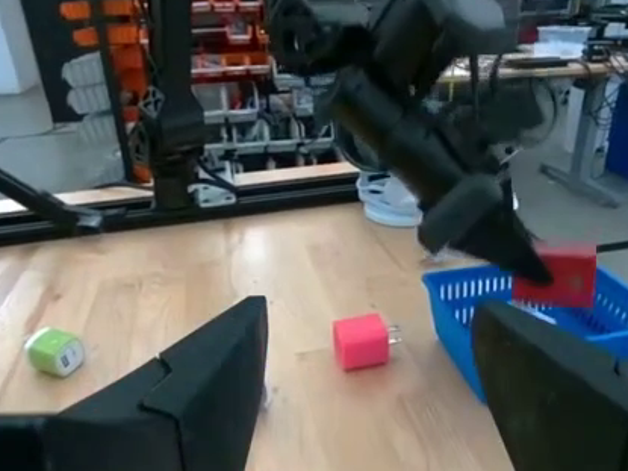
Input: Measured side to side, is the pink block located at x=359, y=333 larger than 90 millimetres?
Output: no
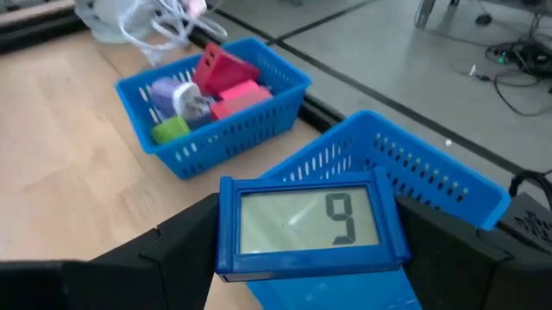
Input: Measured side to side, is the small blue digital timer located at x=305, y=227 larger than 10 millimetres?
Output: yes
